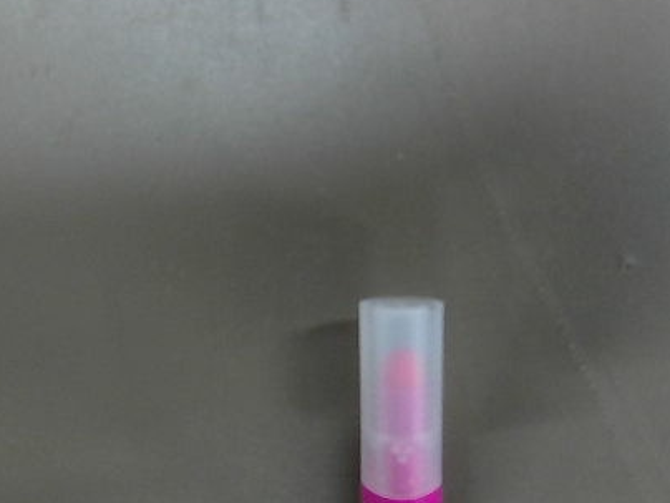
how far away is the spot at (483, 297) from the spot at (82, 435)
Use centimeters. About 9cm
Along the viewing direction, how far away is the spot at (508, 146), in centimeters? About 16cm
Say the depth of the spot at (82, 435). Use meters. About 0.17m
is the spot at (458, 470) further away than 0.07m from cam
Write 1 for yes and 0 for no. 1
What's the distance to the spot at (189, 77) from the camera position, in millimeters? About 163mm
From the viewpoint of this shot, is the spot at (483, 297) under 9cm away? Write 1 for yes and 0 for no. 0
